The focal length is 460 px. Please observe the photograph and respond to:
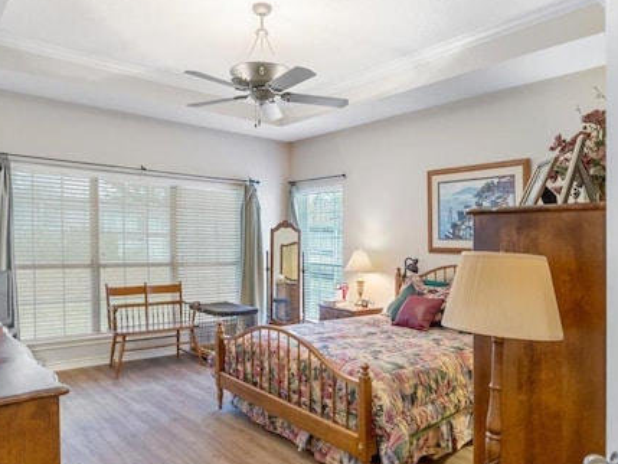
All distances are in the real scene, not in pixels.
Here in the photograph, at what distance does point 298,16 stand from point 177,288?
318cm

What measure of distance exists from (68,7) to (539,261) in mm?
3370

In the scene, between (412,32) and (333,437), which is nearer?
(333,437)

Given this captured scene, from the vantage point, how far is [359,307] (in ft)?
17.2

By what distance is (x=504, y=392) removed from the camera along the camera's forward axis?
153 centimetres

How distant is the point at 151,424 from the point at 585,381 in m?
2.97

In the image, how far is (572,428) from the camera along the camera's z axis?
4.50ft

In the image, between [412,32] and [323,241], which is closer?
[412,32]

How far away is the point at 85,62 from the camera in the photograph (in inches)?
161

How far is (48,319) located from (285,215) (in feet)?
10.8

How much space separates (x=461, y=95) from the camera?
14.9 ft

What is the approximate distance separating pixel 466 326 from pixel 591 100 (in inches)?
132

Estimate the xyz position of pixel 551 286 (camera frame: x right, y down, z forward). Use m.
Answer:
(0.65, 0.15, 1.30)

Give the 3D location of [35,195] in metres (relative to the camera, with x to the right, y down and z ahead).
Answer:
(-2.72, -0.36, 4.47)

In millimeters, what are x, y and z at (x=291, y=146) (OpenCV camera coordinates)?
(-261, -1203, 6634)

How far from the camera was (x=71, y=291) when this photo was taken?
470 centimetres

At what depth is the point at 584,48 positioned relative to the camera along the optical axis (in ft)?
11.4

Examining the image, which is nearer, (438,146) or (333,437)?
(333,437)

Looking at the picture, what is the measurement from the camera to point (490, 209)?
1621 mm

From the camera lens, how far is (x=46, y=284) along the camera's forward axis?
4.54 meters

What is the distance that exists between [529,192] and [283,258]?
471cm

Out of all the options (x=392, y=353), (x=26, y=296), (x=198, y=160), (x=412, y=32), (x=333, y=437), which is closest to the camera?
(x=333, y=437)

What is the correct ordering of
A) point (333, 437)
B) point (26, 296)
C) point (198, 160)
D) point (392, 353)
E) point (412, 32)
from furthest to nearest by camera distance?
point (198, 160) → point (26, 296) → point (412, 32) → point (392, 353) → point (333, 437)
